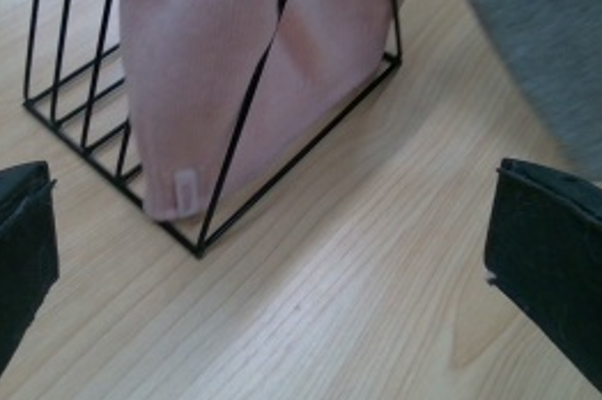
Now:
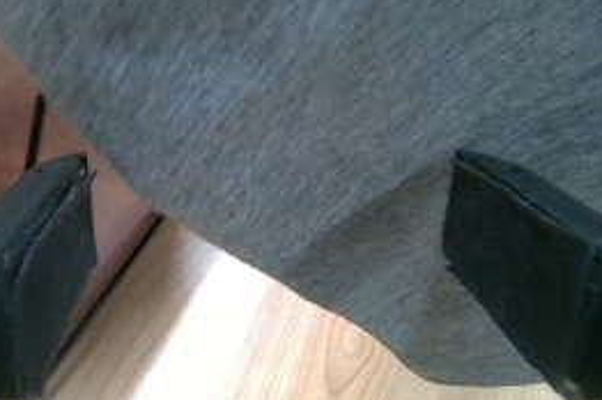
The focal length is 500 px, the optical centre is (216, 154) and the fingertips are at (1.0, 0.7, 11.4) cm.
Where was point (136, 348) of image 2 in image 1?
[315, 209]
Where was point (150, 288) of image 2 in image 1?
[338, 160]
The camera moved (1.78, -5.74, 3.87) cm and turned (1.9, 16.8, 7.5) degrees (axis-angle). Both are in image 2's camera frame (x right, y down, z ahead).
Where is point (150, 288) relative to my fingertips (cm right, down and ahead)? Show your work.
Match in image 1: (338, 160)
Lens distortion: small
Corrected for the turn = (338, 160) rotated by (-1.9, -16.8, -7.5) degrees = (190, 170)
Parallax in y = 170 − 288 = -118 px
Pixels from centre = 170 − 154 = 16 px
Depth = (focal length × move down − pixels from centre × move ahead) ÷ parallax = (500 × (-5.74) − 16 × 3.87) ÷ (-118) = (-2870 − 61.92) ÷ (-118) = -2931.92 ÷ (-118) = 24.8 cm
Right of the camera = (x − centre x) × depth ÷ focal length = (150 − 216) × 24.8 ÷ 500 = -3.3 cm
Down from the camera = (y − centre y) × depth ÷ focal length = (288 − 154) × 24.8 ÷ 500 = 6.6 cm
Offset = (right, down, depth) − fingertips = (-3.3, 6.6, 24.8) − (1.0, 0.7, 11.4) = (-4.3, 5.9, 13.4) cm
Between the fingers? no
